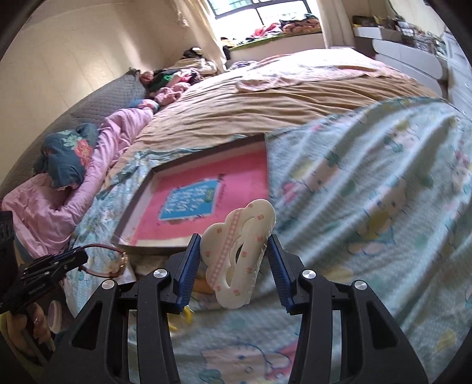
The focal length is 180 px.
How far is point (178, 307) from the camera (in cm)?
6.1
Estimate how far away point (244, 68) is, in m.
1.220
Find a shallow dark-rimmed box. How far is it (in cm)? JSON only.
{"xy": [189, 193], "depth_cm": 34.5}
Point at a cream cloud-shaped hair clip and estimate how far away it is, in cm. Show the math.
Location: (246, 228)
Opposite edges: (201, 239), (261, 259)
Span in pixels = √((261 - 201)² + (259 - 239)²) = 63 px
Real span ≈ 4.1 cm
Distance from the camera = focal length · real span / span in pixels = 180 · 4.1 / 63 = 11.7 cm
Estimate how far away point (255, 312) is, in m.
0.162
